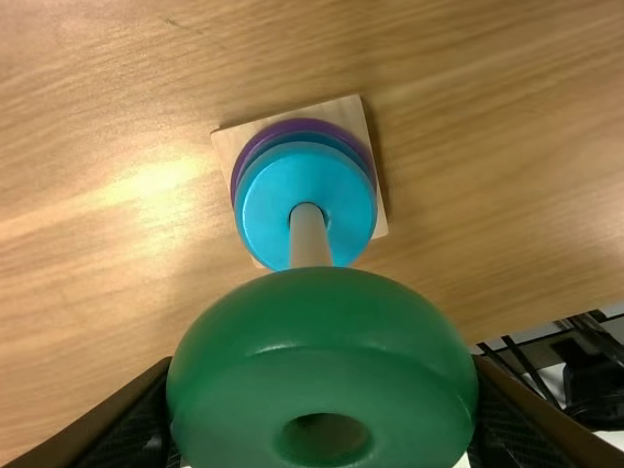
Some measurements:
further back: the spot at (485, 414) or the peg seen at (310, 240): the peg seen at (310, 240)
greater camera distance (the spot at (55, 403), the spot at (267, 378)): the spot at (55, 403)
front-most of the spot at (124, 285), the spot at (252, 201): the spot at (252, 201)
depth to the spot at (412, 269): 11.3 inches
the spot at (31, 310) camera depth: 11.2 inches
